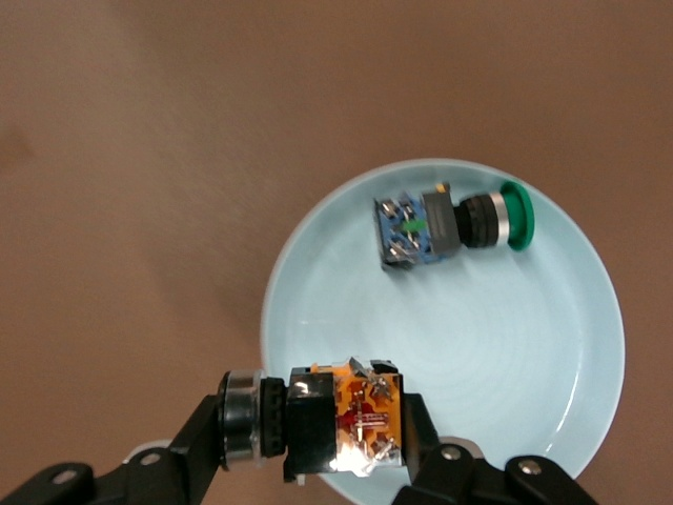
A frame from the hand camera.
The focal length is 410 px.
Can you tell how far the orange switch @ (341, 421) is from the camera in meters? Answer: Approximately 0.134 metres
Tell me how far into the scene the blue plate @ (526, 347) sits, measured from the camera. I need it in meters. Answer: Approximately 0.222 metres
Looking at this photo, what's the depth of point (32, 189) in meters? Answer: Approximately 0.241 metres
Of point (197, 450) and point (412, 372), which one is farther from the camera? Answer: Point (412, 372)
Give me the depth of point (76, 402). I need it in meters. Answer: Approximately 0.218 metres
